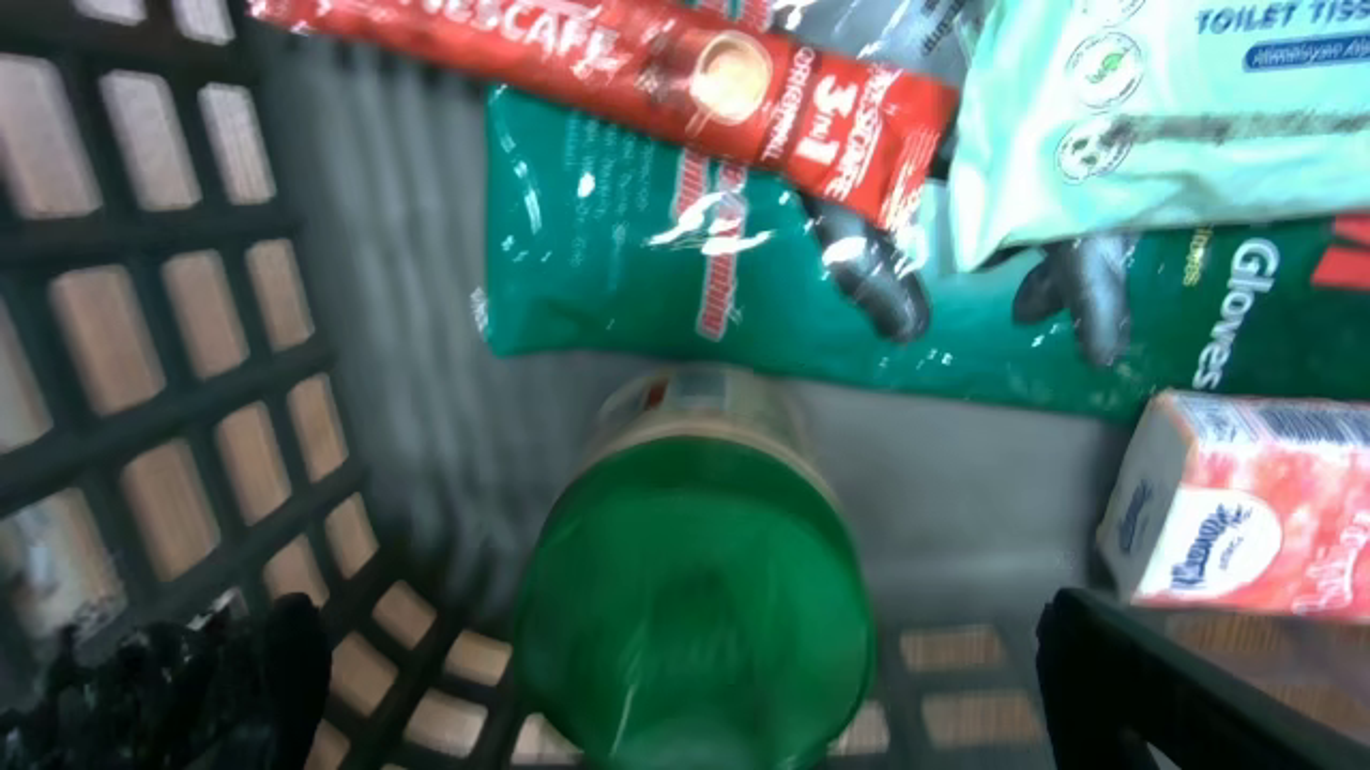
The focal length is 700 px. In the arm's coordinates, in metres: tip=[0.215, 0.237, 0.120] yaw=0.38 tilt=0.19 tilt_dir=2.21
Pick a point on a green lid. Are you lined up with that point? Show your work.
Green lid: at (696, 629)
Where the gripper would land: (687, 551)
Gap right in the picture ≈ 0.002 m
Gap up in the picture ≈ -0.015 m
Picture right, in the arm's axes = (cos(yaw), sin(yaw)) = (cos(0.38), sin(0.38)) = (0.929, 0.371)
Picture up, in the arm's axes = (-sin(yaw), cos(yaw)) = (-0.371, 0.929)
Move = gap right * picture right + gap up * picture up = 0.002 * (0.929, 0.371) + (-0.015) * (-0.371, 0.929) = (0.007, -0.013) m
Target = tip + move = (0.215, 0.237) + (0.007, -0.013) = (0.222, 0.224) m
Length of the move = sqrt(0.007^2 + (-0.013)^2) = 0.015 m
Lined up (within 0.02 m)? 0.015 < 0.02, so yes
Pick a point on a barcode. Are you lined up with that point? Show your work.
Barcode: at (1300, 424)
Where the gripper would land: (687, 551)
Gap right in the picture ≈ 0.139 m
Gap up in the picture ≈ 0.009 m
Picture right, in the arm's axes = (cos(yaw), sin(yaw)) = (cos(0.38), sin(0.38)) = (0.929, 0.371)
Picture up, in the arm's axes = (-sin(yaw), cos(yaw)) = (-0.371, 0.929)
Move = gap right * picture right + gap up * picture up = 0.139 * (0.929, 0.371) + 0.009 * (-0.371, 0.929) = (0.126, 0.060) m
Target = tip + move = (0.215, 0.237) + (0.126, 0.060) = (0.341, 0.297) m
Length of the move = sqrt(0.126^2 + 0.060^2) = 0.140 m
Lined up (within 0.02 m)? 0.140 >= 0.02, so no
